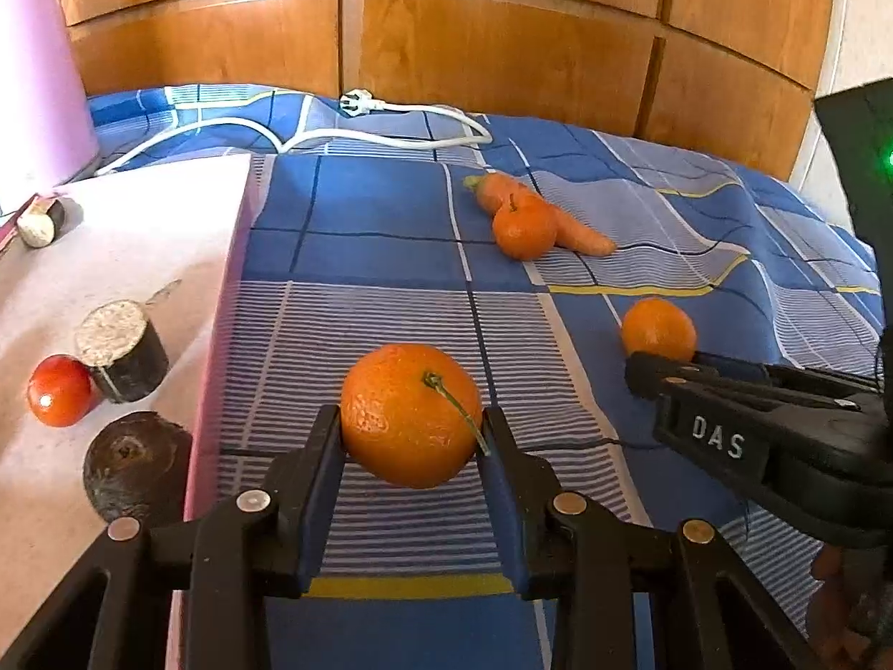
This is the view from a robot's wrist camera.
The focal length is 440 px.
In the image, to move the red tomato seen at [61, 383] to the pink-edged board seen at [160, 234], is the direction down or up? -> up
Relative to the pink-edged board seen at [160, 234], tell me if the large orange seen at [403, 431] is right or left in the image. -> right
Going by the photo, to move the red tomato seen at [61, 383] to where the large orange seen at [403, 431] is, would you go right or left? -> right
Tell me whether the large orange seen at [403, 431] has to head closer to the camera or farther from the camera to reach the pink-edged board seen at [160, 234]. -> farther
Seen from the camera, does the pink-edged board seen at [160, 234] appear farther or closer than the red tomato seen at [61, 383]? -> farther
Toward the large orange seen at [403, 431], does the pink-edged board seen at [160, 234] need to move up or down in the image? -> down
